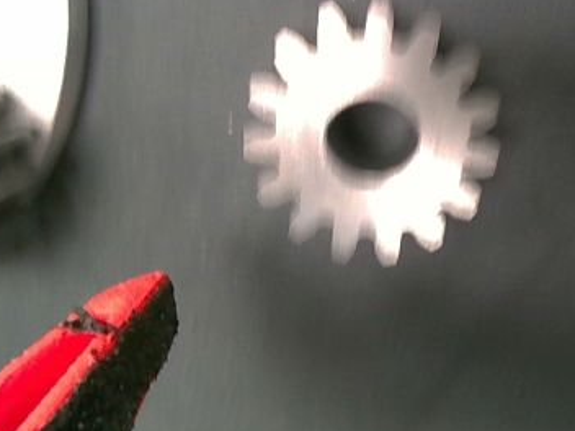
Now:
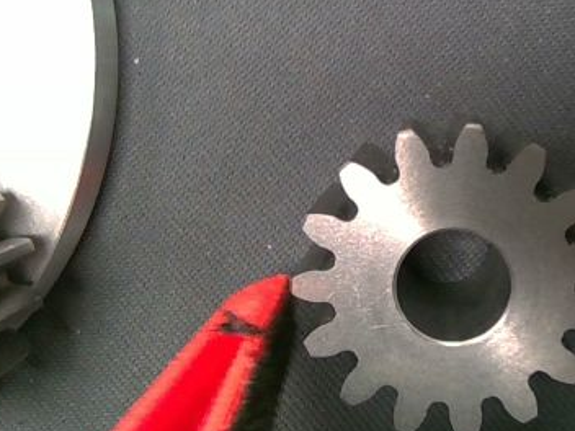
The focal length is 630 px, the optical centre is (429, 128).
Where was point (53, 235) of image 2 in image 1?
[46, 128]
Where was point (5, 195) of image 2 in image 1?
[3, 96]
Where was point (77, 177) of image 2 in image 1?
[62, 75]
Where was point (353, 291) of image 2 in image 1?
[297, 150]
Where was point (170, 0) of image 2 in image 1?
out of view
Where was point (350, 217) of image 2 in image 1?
[290, 93]
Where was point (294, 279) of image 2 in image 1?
[246, 148]
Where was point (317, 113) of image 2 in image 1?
[263, 12]
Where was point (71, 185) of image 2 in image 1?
[57, 82]
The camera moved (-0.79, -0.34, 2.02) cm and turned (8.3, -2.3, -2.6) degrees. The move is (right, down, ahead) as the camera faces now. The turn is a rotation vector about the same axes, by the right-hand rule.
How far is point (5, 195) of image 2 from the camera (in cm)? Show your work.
In image 1: (3, 96)
Lens distortion: too large to triangulate
Depth by eye ≈ 9.3 cm
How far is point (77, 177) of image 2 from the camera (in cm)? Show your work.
In image 1: (62, 75)
Lens distortion: small
Corrected for the turn = (62, 75) rotated by (-8.3, 2.3, 2.6) degrees = (97, 151)
Parallax in y = 151 - 177 = -26 px
Pixels from centre = 151 - 128 = 23 px
Depth = (focal length * move down - pixels from centre * move ahead) / parallax = (630 * (-0.34) - 23 * 2.02) / (-26) = (-214.2 - 46.46) / (-26) = -260.66 / (-26) = 10.0 cm
